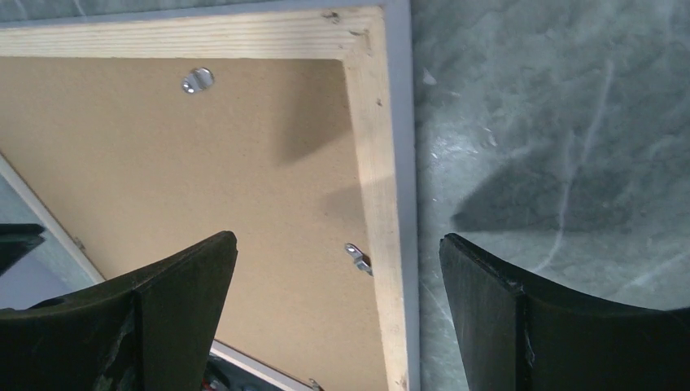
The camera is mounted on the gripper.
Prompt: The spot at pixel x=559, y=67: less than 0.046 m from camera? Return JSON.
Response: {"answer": false}

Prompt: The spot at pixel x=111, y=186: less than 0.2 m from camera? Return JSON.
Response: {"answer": false}

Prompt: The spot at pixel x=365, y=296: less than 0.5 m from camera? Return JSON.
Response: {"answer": true}

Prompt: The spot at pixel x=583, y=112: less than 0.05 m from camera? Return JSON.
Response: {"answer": false}

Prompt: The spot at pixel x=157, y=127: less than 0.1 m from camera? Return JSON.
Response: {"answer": false}

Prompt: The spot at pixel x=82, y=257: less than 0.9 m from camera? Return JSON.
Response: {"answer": true}

